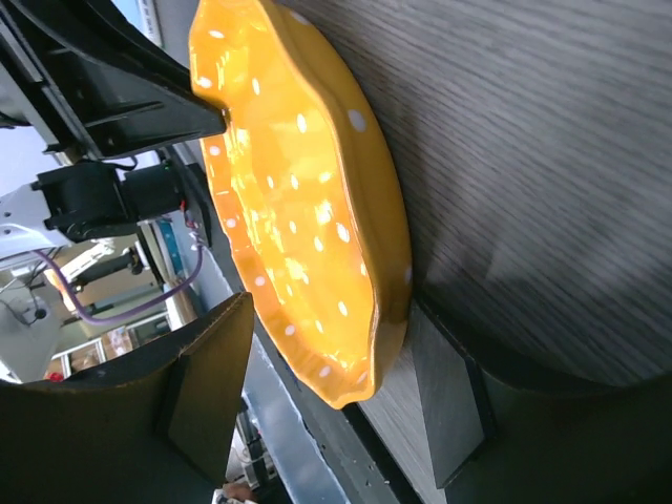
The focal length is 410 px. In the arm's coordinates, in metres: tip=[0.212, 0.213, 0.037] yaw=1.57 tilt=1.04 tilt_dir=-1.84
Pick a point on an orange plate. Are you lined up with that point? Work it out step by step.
Orange plate: at (301, 177)
Where the gripper would land if lowered straight down: (369, 284)
Gap right in the picture: about -0.052 m
Gap up in the picture: about 0.023 m
Picture right, in the arm's axes = (cos(yaw), sin(yaw)) = (cos(1.57), sin(1.57)) = (0.001, 1.000)
Picture up, in the arm's axes = (-sin(yaw), cos(yaw)) = (-1.000, 0.001)
Move = gap right * picture right + gap up * picture up = -0.052 * (0.001, 1.000) + 0.023 * (-1.000, 0.001) = (-0.023, -0.052) m
Target = tip + move = (0.212, 0.213) + (-0.023, -0.052) = (0.189, 0.161) m
Length of the move = sqrt((-0.023)^2 + (-0.052)^2) = 0.057 m
Lined up (within 0.02 m)? 0.057 >= 0.02, so no
